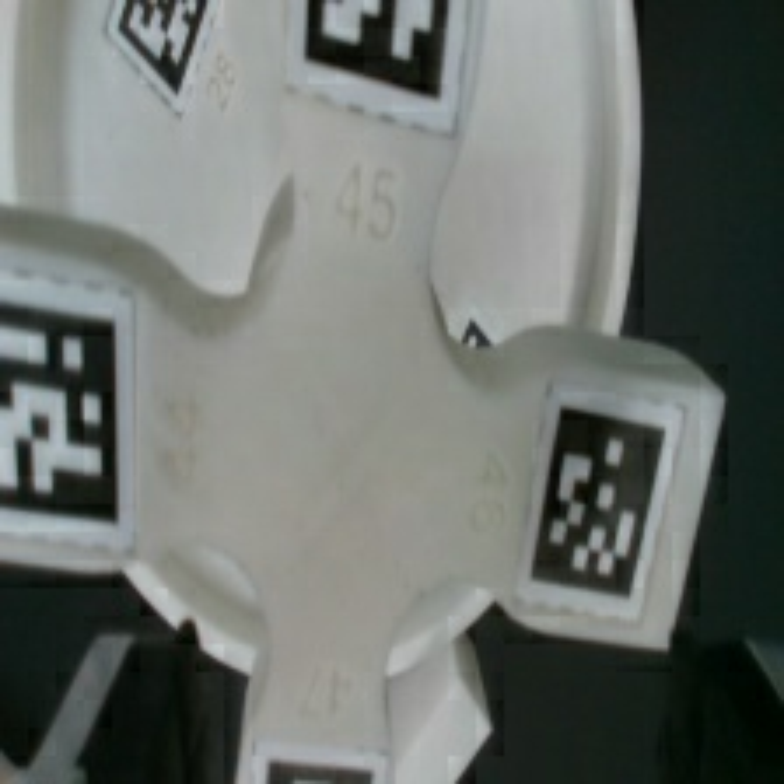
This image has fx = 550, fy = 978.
Prompt: How much distance separates the camera from the square tag at [607, 460], in centimetres?
Response: 9.6

Prompt: How wide is the square tag at [607, 460] from the gripper's point of view, in centimetres?
Response: 2.3

